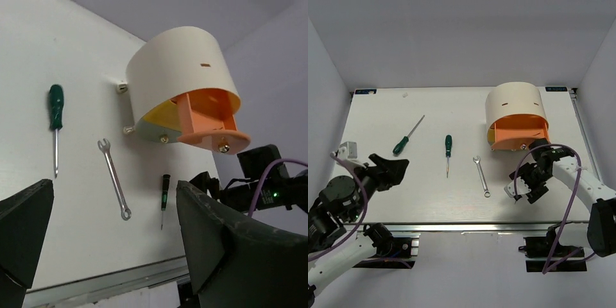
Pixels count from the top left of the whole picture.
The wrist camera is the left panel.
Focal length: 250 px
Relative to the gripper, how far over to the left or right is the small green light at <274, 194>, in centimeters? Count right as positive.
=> 27.5
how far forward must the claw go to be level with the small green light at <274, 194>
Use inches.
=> 5.9
